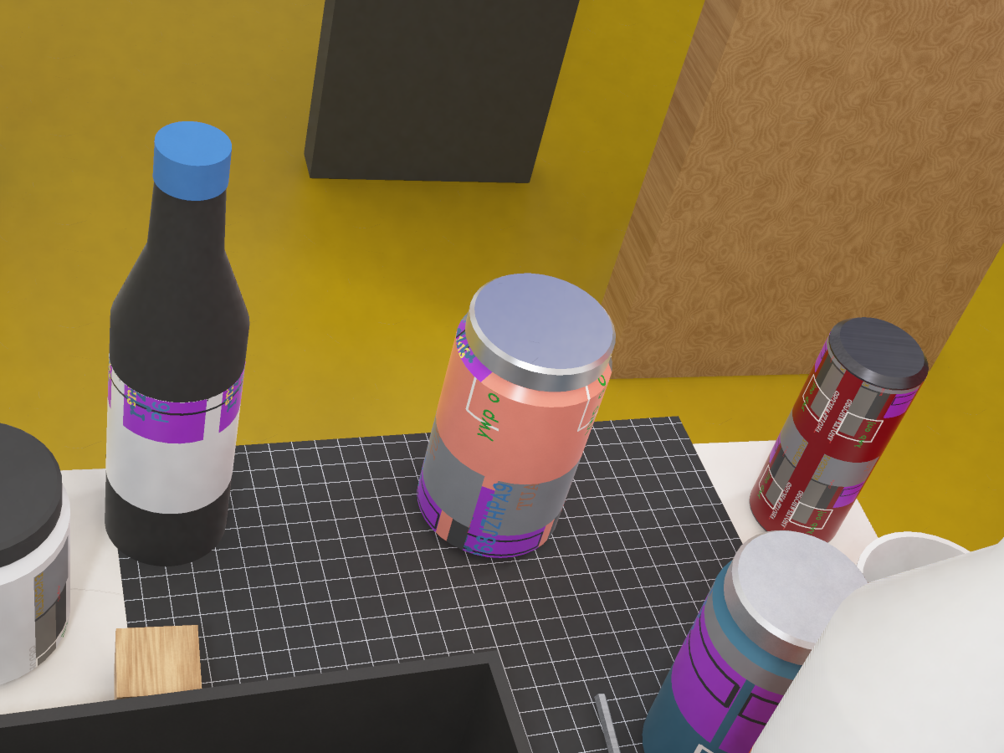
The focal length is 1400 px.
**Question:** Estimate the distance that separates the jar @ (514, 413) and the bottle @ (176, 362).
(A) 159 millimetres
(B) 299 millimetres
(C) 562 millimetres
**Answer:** A

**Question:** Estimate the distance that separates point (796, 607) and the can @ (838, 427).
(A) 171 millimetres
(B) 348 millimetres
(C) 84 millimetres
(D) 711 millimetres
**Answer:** A

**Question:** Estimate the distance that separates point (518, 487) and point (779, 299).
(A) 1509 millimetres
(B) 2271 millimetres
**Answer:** A

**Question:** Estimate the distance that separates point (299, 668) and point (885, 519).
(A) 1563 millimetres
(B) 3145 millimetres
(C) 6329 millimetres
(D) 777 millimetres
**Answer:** A

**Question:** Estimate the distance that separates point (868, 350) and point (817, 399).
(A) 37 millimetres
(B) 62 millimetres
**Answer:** A

